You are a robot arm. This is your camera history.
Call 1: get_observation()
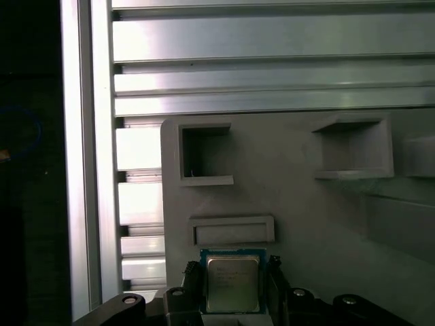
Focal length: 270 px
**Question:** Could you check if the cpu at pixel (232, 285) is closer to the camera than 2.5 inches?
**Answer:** no

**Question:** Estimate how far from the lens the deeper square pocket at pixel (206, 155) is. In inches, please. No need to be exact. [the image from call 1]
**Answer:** 8 inches

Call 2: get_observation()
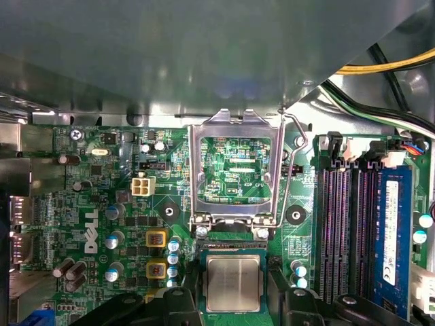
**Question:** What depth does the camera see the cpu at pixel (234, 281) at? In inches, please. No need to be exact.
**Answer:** 6 inches

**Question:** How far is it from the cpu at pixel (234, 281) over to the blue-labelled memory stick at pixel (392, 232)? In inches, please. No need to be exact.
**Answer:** 3 inches

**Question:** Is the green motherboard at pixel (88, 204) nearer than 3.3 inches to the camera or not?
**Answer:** no

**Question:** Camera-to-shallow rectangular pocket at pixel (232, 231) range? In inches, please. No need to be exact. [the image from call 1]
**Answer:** 7 inches

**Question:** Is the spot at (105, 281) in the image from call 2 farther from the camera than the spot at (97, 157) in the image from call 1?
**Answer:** no

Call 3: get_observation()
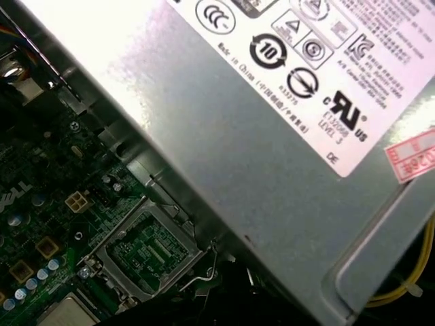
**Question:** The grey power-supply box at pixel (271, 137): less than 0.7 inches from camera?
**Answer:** no

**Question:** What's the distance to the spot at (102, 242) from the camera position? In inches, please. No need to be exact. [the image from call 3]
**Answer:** 7 inches

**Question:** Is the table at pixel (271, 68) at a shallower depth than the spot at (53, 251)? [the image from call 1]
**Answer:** yes

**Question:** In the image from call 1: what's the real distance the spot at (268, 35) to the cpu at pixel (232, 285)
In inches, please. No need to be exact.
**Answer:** 7 inches

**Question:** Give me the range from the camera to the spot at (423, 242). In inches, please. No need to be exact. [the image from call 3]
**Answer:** 5 inches

